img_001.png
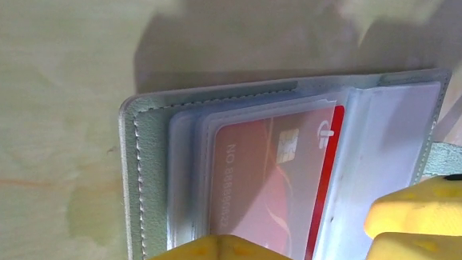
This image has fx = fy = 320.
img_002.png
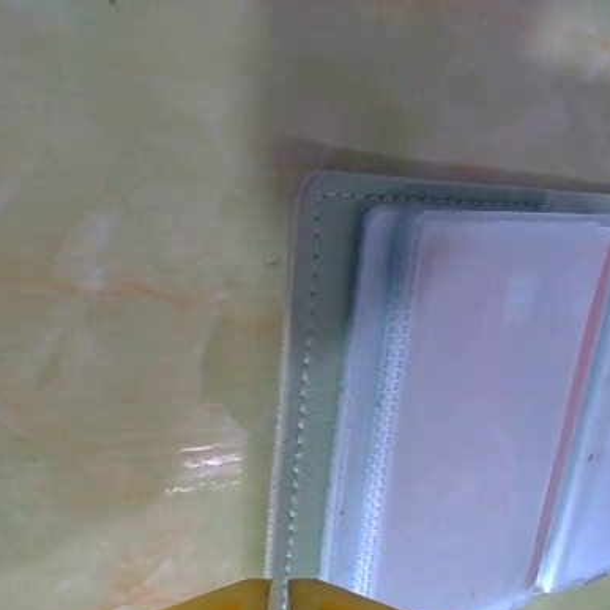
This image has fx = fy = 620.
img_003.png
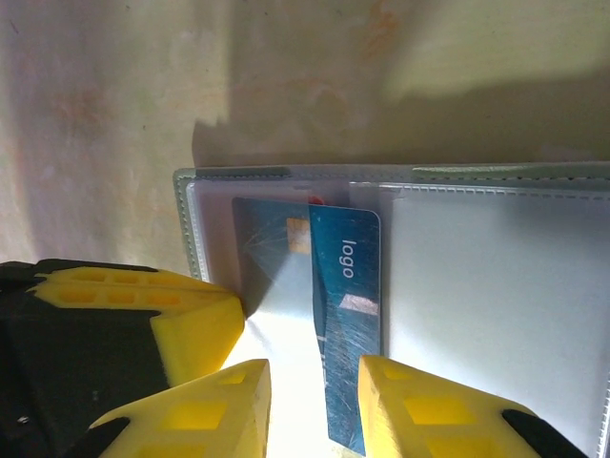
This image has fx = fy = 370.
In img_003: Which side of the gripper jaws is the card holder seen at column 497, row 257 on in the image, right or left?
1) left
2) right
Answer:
2
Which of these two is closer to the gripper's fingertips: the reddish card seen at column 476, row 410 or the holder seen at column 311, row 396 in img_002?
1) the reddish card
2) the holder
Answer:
2
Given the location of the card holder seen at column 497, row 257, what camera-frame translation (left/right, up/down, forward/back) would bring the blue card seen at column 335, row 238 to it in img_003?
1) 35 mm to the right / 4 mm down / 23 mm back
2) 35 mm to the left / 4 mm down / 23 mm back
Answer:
1
